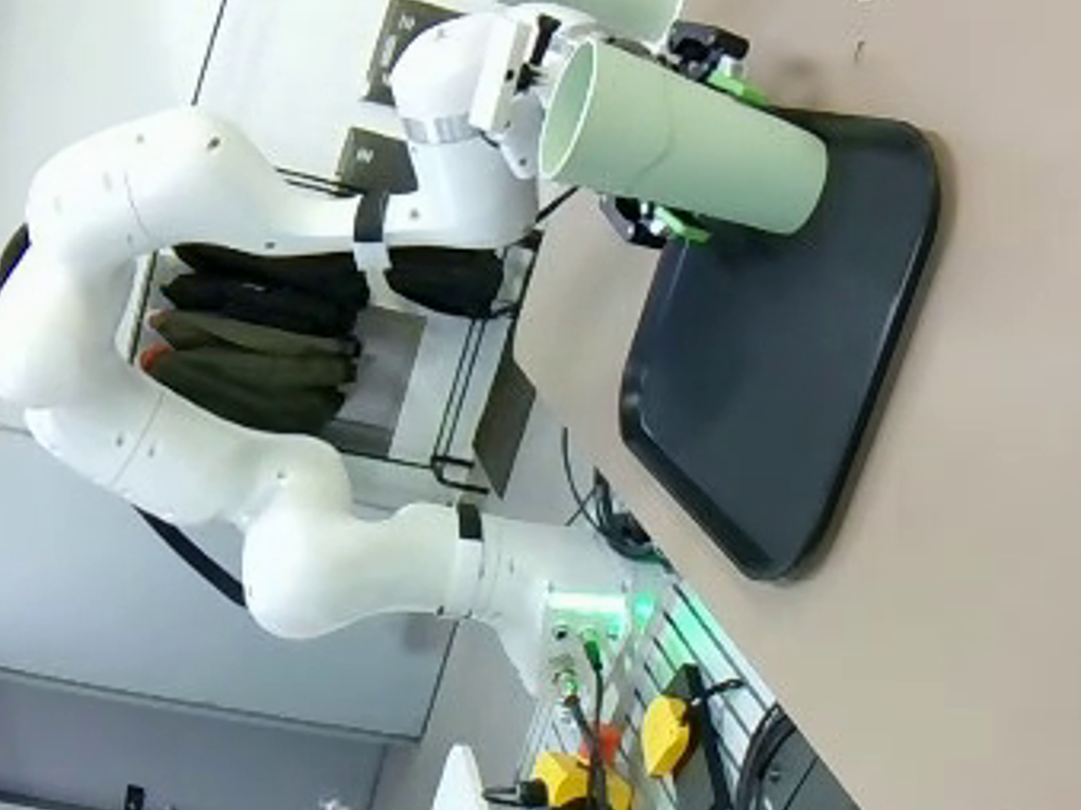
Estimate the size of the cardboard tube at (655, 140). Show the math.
Actual span ≈ 17.0 cm
Endpoints: (550, 100), (815, 201)
Apparent span = √((815 - 550)² + (201 - 100)²) = 284 px
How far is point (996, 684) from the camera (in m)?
0.461
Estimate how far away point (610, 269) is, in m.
1.008
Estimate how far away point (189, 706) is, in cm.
500.0
